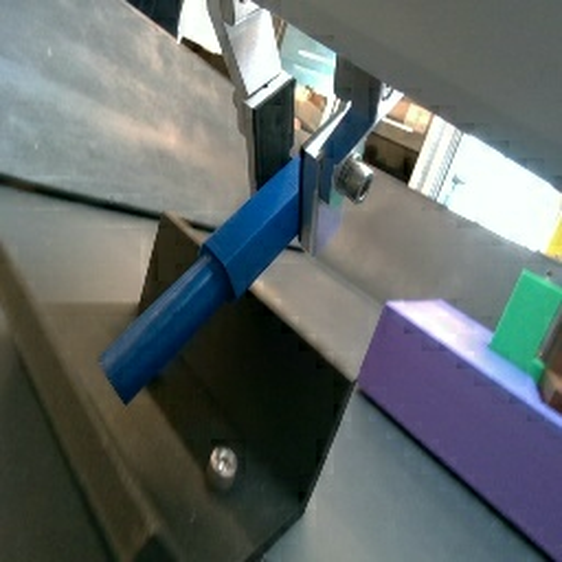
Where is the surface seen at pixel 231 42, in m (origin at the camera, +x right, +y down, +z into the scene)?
(-0.015, -0.062, 0.118)

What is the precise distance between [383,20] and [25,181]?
0.28 metres

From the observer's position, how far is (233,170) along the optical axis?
0.49 m

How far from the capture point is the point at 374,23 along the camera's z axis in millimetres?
66

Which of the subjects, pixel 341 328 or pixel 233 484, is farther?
pixel 341 328

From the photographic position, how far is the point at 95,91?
12.95 inches

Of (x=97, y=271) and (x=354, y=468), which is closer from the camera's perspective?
(x=354, y=468)

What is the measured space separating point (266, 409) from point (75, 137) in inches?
10.69

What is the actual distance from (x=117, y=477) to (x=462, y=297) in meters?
0.51

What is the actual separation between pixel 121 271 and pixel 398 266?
1.366 feet

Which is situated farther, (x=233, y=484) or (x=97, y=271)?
(x=97, y=271)

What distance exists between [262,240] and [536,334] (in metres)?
0.26

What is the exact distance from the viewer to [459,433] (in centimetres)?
20.8

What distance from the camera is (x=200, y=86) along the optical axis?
474mm

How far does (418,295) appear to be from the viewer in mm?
505

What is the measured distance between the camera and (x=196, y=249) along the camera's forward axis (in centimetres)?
16.5

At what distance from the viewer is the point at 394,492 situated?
17.2 cm

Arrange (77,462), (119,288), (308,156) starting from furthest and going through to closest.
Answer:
1. (119,288)
2. (308,156)
3. (77,462)

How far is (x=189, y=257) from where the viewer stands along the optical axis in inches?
6.58

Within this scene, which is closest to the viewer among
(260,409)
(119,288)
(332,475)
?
(260,409)

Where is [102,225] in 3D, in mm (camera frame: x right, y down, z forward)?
(-141, -34, 278)

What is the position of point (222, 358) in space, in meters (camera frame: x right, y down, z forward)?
(-0.023, 0.026, 0.152)
